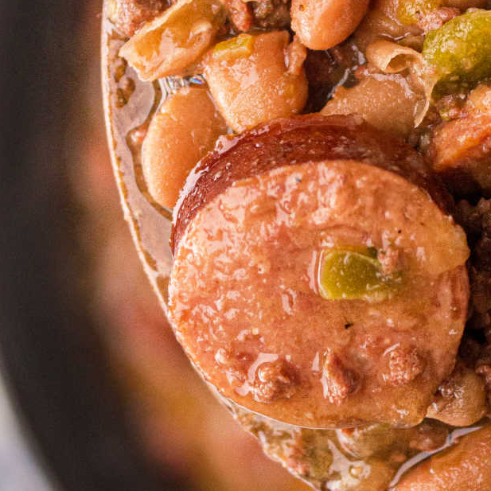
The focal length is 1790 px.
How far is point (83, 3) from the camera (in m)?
0.268
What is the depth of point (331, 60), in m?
0.185
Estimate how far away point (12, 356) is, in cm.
27.4
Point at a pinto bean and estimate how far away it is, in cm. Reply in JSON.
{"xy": [466, 488], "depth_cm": 18.4}
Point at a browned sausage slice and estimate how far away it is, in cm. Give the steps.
Position in the image: (321, 275)
Opposite edges: (243, 135), (403, 425)
Apparent span = sqrt((403 - 243)^2 + (425 - 135)^2) = 331 px
True span: about 3.2 cm
Depth = focal length * true span / apparent span = 1790 * 3.2 / 331 = 17.3 cm
